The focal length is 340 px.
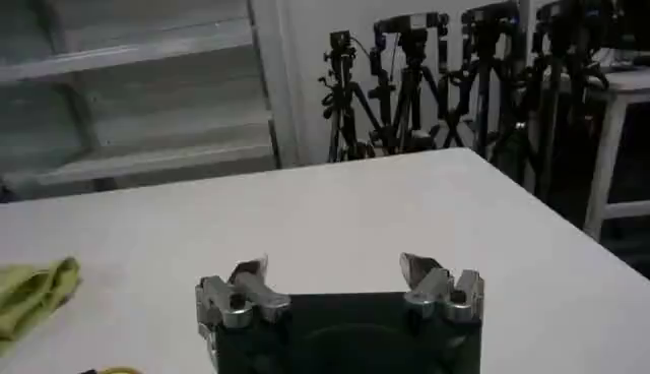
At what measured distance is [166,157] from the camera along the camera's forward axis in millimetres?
1207

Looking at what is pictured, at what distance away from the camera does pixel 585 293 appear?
11.82 inches

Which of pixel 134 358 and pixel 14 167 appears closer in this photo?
pixel 134 358

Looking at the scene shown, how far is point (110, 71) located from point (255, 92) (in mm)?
627

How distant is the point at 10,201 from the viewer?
44.87 inches

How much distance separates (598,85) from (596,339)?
1149mm

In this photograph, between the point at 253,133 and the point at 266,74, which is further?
the point at 253,133

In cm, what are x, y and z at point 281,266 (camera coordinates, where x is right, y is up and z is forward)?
(-5.6, -8.7, 40.1)

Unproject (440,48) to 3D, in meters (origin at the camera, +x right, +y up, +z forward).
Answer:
(0.430, 0.560, 1.293)

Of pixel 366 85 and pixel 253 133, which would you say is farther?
pixel 366 85

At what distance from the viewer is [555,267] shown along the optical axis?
335mm

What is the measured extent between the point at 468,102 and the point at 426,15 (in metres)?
0.394

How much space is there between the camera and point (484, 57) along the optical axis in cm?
121.1

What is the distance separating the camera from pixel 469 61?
53.04 inches

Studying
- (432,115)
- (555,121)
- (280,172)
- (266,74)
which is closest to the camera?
(280,172)

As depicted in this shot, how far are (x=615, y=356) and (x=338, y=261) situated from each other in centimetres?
25.2

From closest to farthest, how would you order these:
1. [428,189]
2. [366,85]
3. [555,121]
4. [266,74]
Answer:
[428,189]
[266,74]
[555,121]
[366,85]

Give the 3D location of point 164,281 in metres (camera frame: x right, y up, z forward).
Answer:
(-0.199, -0.105, 0.404)

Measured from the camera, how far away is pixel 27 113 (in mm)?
1241

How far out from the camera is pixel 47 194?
4.152 ft

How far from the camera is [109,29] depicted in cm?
139.3

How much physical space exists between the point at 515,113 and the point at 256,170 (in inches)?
41.62

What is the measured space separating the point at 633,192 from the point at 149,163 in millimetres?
1908
